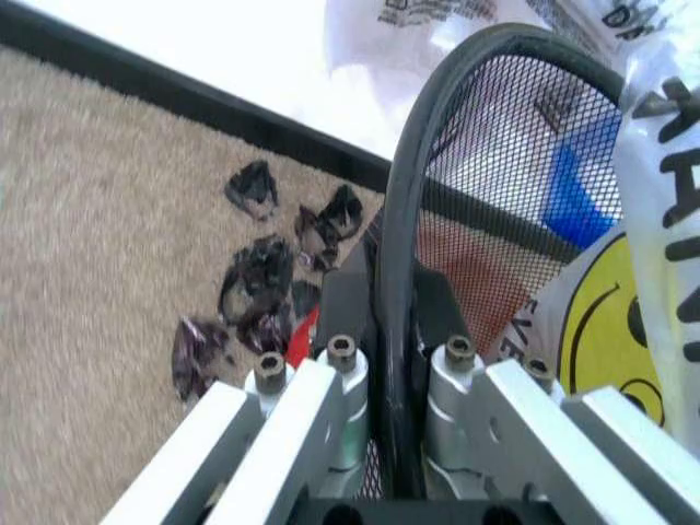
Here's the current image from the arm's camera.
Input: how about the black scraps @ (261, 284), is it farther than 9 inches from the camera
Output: Yes
